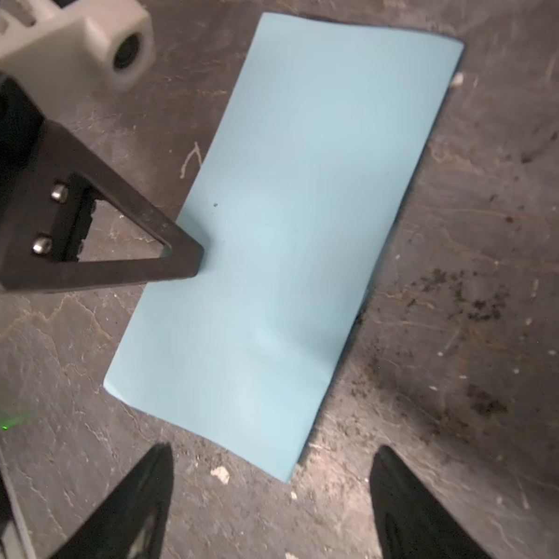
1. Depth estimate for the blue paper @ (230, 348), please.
168 mm
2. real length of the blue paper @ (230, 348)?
221 mm
